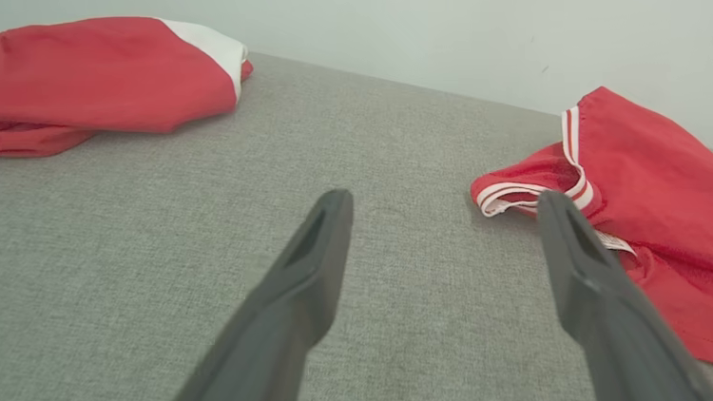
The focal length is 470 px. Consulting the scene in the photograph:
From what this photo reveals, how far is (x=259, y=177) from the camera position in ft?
0.969

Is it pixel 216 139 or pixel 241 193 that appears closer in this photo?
pixel 241 193

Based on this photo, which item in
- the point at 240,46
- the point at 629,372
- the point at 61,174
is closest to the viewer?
the point at 629,372

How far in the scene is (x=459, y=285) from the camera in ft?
0.810

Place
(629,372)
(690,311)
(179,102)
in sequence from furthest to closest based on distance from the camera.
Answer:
1. (179,102)
2. (690,311)
3. (629,372)

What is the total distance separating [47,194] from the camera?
0.882ft

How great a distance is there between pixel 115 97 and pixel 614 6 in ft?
1.953

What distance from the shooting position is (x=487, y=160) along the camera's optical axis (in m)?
0.347

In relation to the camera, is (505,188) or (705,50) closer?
(505,188)

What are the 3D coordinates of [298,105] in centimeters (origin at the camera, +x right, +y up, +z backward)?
(-4.6, 7.6, -37.7)

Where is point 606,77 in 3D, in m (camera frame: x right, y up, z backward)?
(0.361, 0.178, -0.624)

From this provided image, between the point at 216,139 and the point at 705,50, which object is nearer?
the point at 216,139

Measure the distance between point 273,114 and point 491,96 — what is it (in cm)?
40.4

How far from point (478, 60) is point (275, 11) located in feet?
0.933

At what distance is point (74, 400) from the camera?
19.6cm

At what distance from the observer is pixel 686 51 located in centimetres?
59.4

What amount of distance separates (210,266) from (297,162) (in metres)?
0.095

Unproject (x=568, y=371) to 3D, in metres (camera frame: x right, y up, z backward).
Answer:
(0.101, -0.082, -0.218)

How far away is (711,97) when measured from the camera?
62.8 centimetres

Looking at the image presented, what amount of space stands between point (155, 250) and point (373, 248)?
0.352 ft

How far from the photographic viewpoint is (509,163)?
0.346 meters

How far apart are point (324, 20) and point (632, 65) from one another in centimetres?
44.4

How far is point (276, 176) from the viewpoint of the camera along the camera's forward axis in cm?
29.8
